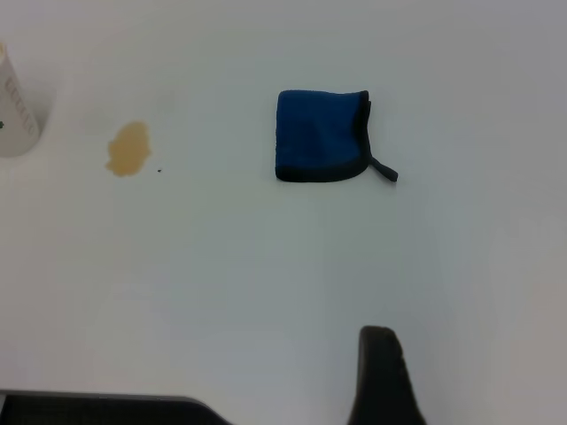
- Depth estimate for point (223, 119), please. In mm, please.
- 635 mm or so.
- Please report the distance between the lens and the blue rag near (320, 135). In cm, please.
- I'd say 59.9 cm.
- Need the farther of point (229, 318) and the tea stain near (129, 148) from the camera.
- The farther one is the tea stain near (129, 148).
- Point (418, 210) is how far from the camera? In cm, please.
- Point (418, 210) sits about 55.4 cm away.
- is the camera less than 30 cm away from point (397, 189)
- No
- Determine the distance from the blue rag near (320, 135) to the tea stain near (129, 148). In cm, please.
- My estimate is 21.7 cm.
